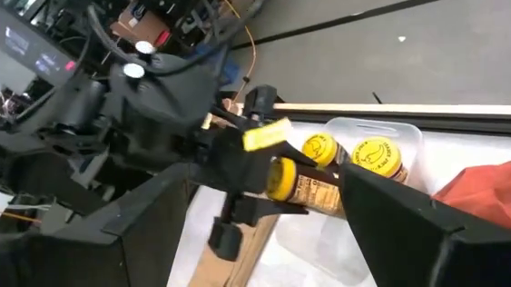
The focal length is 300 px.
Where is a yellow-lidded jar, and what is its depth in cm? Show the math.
Location: (377, 156)
Endpoints: (357, 145), (402, 164)
Size in pixels = √((402 − 357)² + (164 − 145)²) = 49 px
Real size ≈ 5.0 cm
Distance = focal length × real size ÷ size in pixels = 300 × 5.0 ÷ 49 = 30.6 cm
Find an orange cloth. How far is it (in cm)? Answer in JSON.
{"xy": [484, 192], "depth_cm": 31.0}
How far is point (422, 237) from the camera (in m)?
0.064
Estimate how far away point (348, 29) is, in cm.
209.2
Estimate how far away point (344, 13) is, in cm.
220.9
